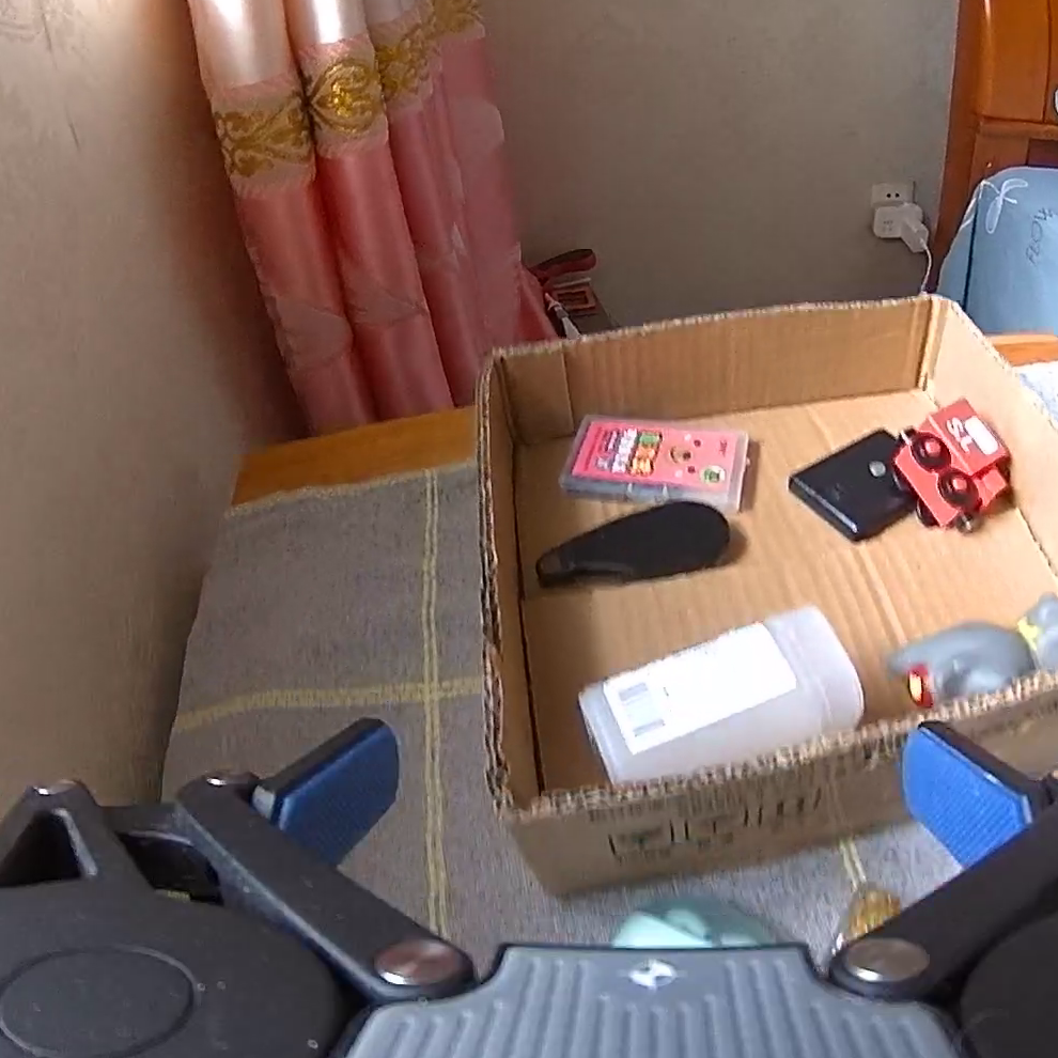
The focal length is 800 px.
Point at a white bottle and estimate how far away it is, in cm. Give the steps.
Position in the image: (764, 687)
Edge pixels: (595, 745), (849, 660)
Apparent size = sqrt((849 - 595)^2 + (745 - 660)^2) = 268 px
Actual size: about 8.3 cm
Distance from the camera = focal length * actual size / apparent size = 800 * 8.3 / 268 = 24.8 cm
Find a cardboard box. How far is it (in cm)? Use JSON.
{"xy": [806, 378], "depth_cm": 42.8}
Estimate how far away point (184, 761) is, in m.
0.305
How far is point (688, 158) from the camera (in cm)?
115.2
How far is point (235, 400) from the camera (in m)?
0.512
